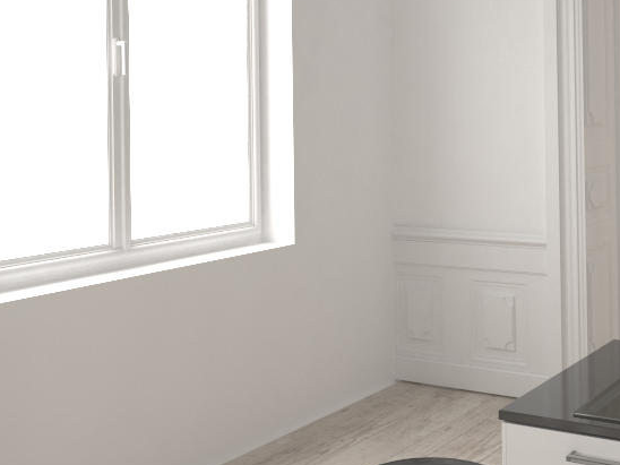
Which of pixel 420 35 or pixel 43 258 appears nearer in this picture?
pixel 43 258

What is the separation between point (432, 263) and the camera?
518cm

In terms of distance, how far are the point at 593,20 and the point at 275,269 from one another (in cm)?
198

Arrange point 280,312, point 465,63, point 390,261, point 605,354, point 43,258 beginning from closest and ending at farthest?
point 605,354
point 43,258
point 280,312
point 465,63
point 390,261

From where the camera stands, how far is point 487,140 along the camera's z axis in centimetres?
495

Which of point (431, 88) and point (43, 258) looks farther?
point (431, 88)

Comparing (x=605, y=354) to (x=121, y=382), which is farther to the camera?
(x=121, y=382)

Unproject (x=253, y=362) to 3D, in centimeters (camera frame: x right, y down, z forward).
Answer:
(-24, 55, 440)

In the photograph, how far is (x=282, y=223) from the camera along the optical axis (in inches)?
182

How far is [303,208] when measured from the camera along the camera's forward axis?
4636mm

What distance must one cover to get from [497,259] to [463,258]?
188mm

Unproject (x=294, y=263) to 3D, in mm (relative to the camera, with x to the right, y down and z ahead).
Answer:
(-67, 134, 4603)

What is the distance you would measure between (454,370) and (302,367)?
0.91 metres

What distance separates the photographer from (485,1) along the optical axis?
4.86 m

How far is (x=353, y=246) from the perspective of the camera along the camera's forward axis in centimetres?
500

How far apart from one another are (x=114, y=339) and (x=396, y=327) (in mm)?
2008

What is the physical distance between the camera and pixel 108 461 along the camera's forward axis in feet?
12.3

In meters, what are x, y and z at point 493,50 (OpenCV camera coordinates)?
(0.91, -0.90, 4.87)

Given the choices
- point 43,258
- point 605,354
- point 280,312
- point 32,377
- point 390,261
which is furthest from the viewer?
point 390,261

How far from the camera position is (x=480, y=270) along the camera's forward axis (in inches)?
199

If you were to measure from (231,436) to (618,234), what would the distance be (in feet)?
7.51

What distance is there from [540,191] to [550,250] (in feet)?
0.94

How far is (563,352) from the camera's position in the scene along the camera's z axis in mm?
4821
